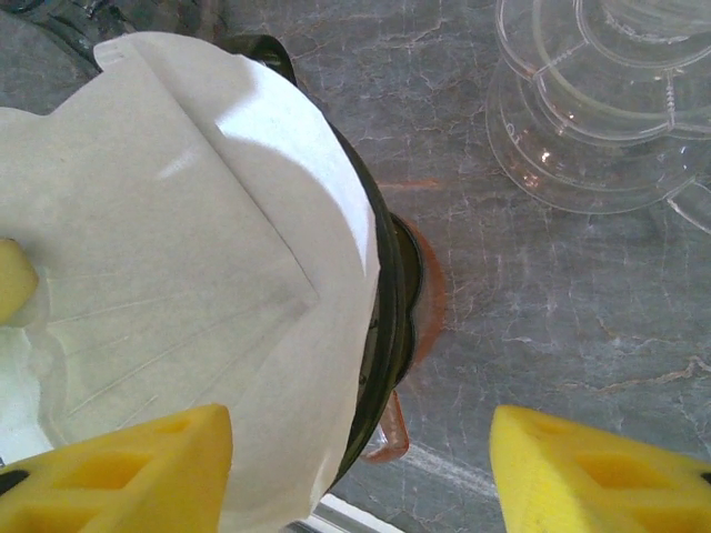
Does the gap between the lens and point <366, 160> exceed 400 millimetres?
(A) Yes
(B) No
(B) No
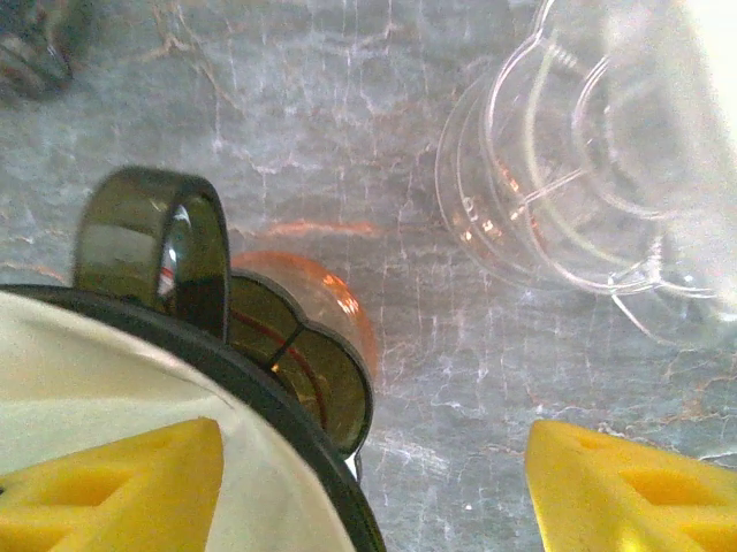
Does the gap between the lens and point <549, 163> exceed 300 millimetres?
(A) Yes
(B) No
(B) No
